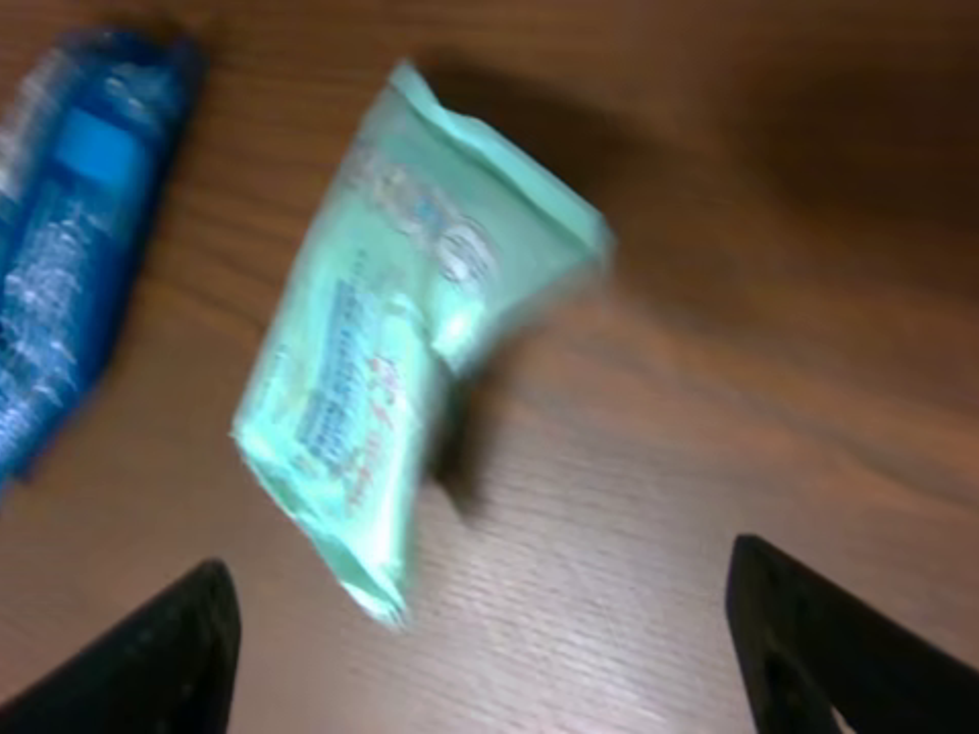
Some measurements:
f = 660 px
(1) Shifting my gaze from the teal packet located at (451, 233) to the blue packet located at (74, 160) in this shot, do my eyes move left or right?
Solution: left
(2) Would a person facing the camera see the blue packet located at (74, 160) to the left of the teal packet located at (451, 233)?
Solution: no
